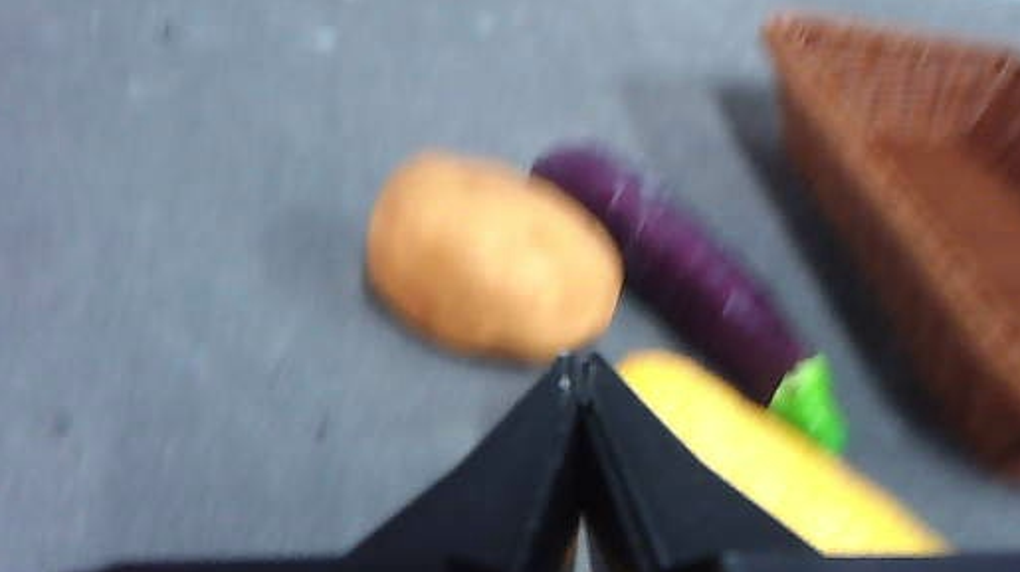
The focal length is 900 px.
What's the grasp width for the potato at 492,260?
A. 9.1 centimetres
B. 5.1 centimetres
A
